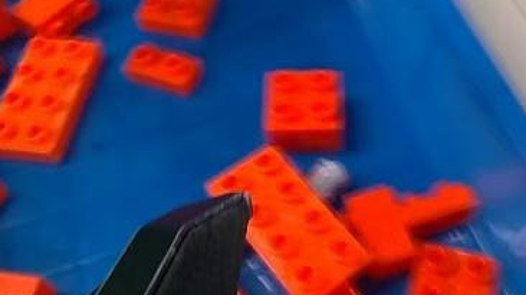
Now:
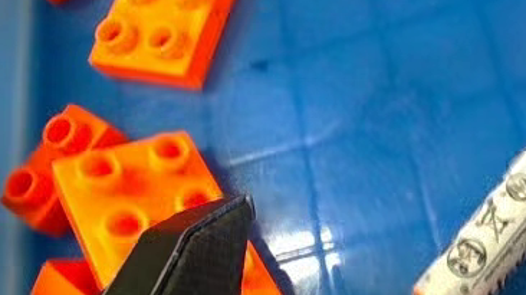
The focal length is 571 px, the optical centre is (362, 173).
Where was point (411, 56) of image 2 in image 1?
[191, 142]
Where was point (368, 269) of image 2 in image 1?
hidden
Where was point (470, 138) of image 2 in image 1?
hidden
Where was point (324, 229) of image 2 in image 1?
hidden
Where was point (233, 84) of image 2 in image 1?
[80, 159]
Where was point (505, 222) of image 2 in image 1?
hidden
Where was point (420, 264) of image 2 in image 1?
hidden
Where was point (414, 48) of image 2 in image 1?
[192, 137]
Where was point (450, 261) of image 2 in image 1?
hidden
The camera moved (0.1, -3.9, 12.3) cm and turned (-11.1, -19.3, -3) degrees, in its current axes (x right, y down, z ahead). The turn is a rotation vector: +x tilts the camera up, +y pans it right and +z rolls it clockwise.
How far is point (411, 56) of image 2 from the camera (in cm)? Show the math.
Same point in image 1: (191, 142)
Lens distortion: small
Corrected for the turn = (191, 142) rotated by (11.1, 19.3, 3) degrees = (391, 27)
Parallax in y = 27 − 56 = -29 px
Pixels from centre = 27 − 173 = -146 px
Depth = (focal length × move down − pixels from centre × move ahead) / parallax = (571 × (-3.9) − (-146) × 12.3) / (-29) = (-2226.9 − (-1795.8)) / (-29) = -431.1 / (-29) = 14.9 cm
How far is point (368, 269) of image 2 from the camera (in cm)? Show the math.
Same point in image 1: hidden, so can't triangulate
Estimated depth ≈ 13.2 cm
